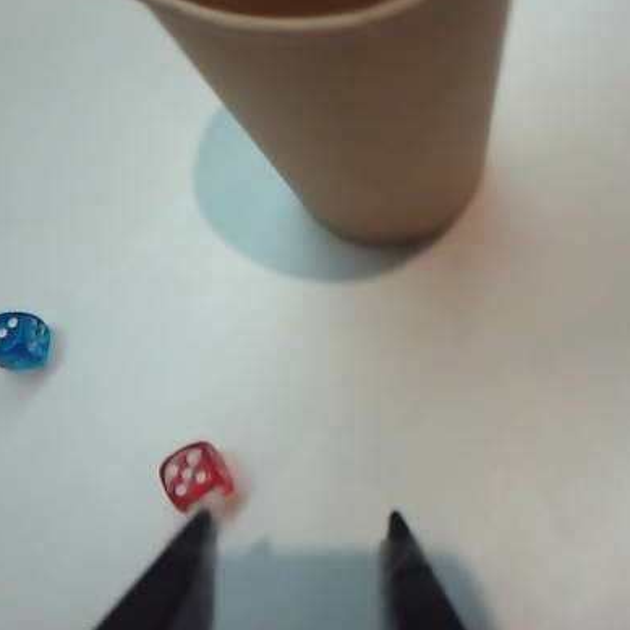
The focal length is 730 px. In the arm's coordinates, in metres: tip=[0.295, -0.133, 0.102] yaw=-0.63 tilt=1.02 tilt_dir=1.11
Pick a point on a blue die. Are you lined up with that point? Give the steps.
Blue die: pixel (15, 337)
Going straight down, the gripper lands at: (405, 581)
Offset right in the picture: about -0.094 m
Offset up in the picture: about 0.052 m
Picture right, in the arm's axes = (cos(yaw), sin(yaw)) = (cos(-0.63), sin(-0.63)) = (0.808, -0.589)
Picture up, in the arm's axes = (-sin(yaw), cos(yaw)) = (0.589, 0.808)
Move = offset right * picture right + offset up * picture up = -0.094 * (0.808, -0.589) + 0.052 * (0.589, 0.808) = (-0.045, 0.097) m
New position = tip + move = (0.295, -0.133) + (-0.045, 0.097) = (0.250, -0.036) m
Length of the move = sqrt((-0.045)^2 + 0.097^2) = 0.107 m
Lined up (within 0.02 m)? 0.107 >= 0.02, so no
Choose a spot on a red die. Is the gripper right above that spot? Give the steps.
Red die: pixel (195, 470)
Going straight down, the gripper lands at: (405, 581)
Offset right in the picture: about -0.044 m
Offset up in the picture: about 0.020 m
Picture right, in the arm's axes = (cos(yaw), sin(yaw)) = (cos(-0.63), sin(-0.63)) = (0.808, -0.589)
Picture up, in the arm's axes = (-sin(yaw), cos(yaw)) = (0.589, 0.808)
Move = offset right * picture right + offset up * picture up = -0.044 * (0.808, -0.589) + 0.020 * (0.589, 0.808) = (-0.024, 0.042) m
New position = tip + move = (0.295, -0.133) + (-0.024, 0.042) = (0.271, -0.091) m
Length of the move = sqrt((-0.024)^2 + 0.042^2) = 0.048 m
Lined up (within 0.02 m)? 0.048 >= 0.02, so no
